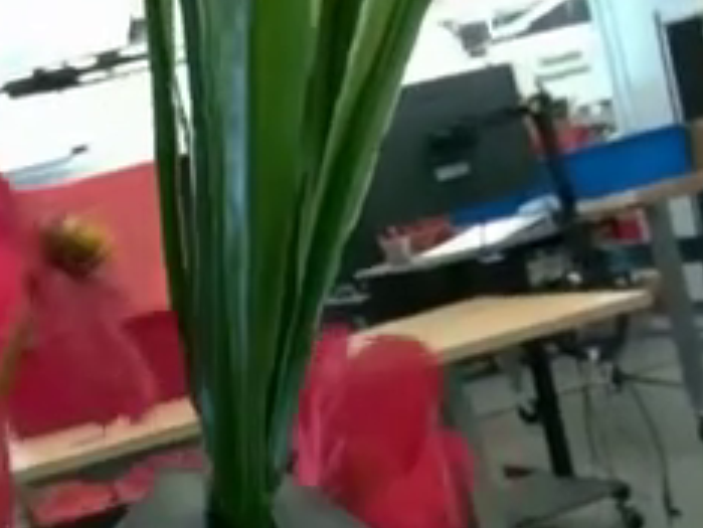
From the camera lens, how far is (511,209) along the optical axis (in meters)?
3.327

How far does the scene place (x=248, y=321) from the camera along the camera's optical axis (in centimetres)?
9.2

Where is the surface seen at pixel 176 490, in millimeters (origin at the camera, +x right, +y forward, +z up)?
(-17, 95, -22)

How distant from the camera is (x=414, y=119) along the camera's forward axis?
316.9 cm

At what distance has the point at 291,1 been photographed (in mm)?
86

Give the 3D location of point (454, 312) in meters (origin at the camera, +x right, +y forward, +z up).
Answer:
(0.244, 2.590, -0.126)

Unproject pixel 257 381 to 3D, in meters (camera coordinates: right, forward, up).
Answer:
(-0.009, 0.093, -0.011)

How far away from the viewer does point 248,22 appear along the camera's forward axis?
3.38 inches

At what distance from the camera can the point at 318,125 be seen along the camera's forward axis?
9.1 centimetres

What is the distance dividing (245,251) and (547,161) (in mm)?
3314

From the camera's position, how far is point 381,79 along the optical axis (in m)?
0.094

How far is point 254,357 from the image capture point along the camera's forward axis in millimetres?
93

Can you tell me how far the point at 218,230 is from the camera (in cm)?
9.2

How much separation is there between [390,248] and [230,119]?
10.324 feet
